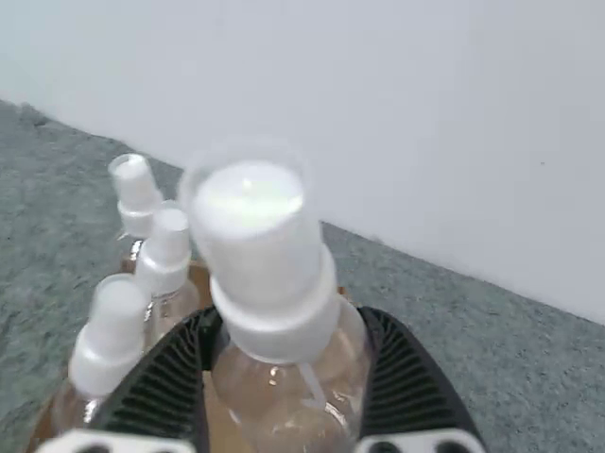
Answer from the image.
Is the spot at <207, 30> more in the foreground than the spot at <181, 351>? (Y/N) N
I need the actual distance from the spot at <588, 182> to the spot at <277, 93>, not the on-screen one. Spell it out. Eleven inches
What's the depth to the spot at <329, 226>? Spell it out. Sixteen inches
Estimate the distance from the camera to the spot at <53, 75>. Spell it out. Seventeen inches
If I'm looking through this camera, how far away is the spot at <514, 85>? Spell it out. Thirteen inches
camera to the spot at <277, 93> distance pls
Spell it out. Fifteen inches
Is the spot at <588, 182> less than 30 inches out from the lens? (Y/N) Y
